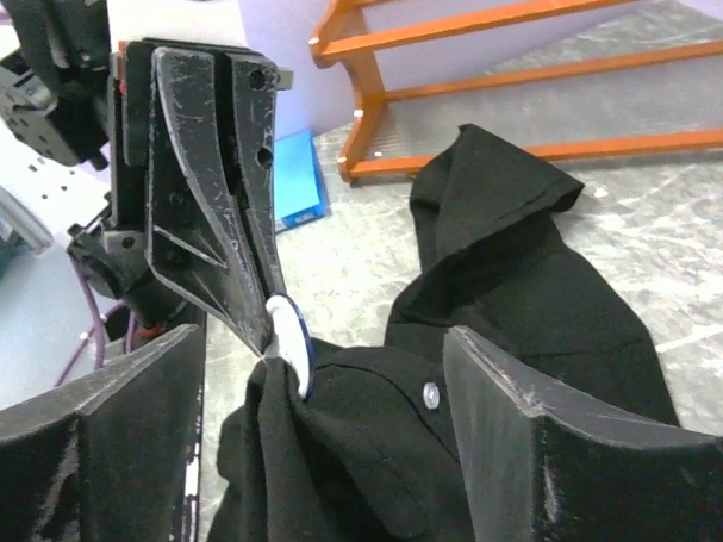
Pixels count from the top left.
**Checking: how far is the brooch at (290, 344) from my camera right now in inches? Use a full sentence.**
The picture puts the brooch at (290, 344) at a depth of 7.4in.

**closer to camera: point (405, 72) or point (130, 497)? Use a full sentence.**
Measured from the camera, the closer of point (405, 72) and point (130, 497) is point (130, 497).

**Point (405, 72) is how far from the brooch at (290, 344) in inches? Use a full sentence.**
The 3D distance between the brooch at (290, 344) and point (405, 72) comes to 24.7in.

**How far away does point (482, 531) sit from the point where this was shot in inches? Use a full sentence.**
The distance between the lens and point (482, 531) is 4.5in.

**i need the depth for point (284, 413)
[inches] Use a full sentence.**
Point (284, 413) has a depth from the camera of 6.7in.

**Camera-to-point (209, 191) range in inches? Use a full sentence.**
The picture puts point (209, 191) at a depth of 8.0in.

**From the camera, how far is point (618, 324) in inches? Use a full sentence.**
The depth at point (618, 324) is 16.1in.

